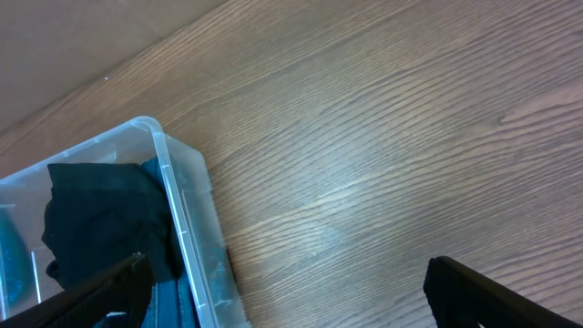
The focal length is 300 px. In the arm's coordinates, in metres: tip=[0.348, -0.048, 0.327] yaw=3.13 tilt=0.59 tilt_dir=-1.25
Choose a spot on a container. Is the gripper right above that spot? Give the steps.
Container: pixel (137, 141)
Going straight down, the gripper lands at: (340, 216)
Gap right in the picture ≈ -0.261 m
Gap up in the picture ≈ 0.098 m
Picture right, in the arm's axes = (cos(yaw), sin(yaw)) = (cos(3.13), sin(3.13)) = (-1.000, 0.012)
Picture up, in the arm's axes = (-sin(yaw), cos(yaw)) = (-0.012, -1.000)
Move = gap right · picture right + gap up · picture up = -0.261 · (-1.000, 0.012) + 0.098 · (-0.012, -1.000) = (0.260, -0.101) m
Goal = tip + move = (0.348, -0.048) + (0.260, -0.101) = (0.608, -0.149) m
Length of the move = √(0.260² + (-0.101)²) = 0.279 m
Lined up (within 0.02 m)? 0.279 ≥ 0.02, so no
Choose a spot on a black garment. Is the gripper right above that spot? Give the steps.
Black garment: pixel (107, 217)
Going straight down, the gripper lands at: (340, 216)
Gap right in the picture ≈ -0.291 m
Gap up in the picture ≈ -0.001 m
Picture right, in the arm's axes = (cos(yaw), sin(yaw)) = (cos(3.13), sin(3.13)) = (-1.000, 0.012)
Picture up, in the arm's axes = (-sin(yaw), cos(yaw)) = (-0.012, -1.000)
Move = gap right · picture right + gap up · picture up = -0.291 · (-1.000, 0.012) + (-0.001) · (-0.012, -1.000) = (0.291, -0.002) m
Goal = tip + move = (0.348, -0.048) + (0.291, -0.002) = (0.639, -0.050) m
Length of the move = √(0.291² + (-0.002)²) = 0.291 m
Lined up (within 0.02 m)? 0.291 ≥ 0.02, so no
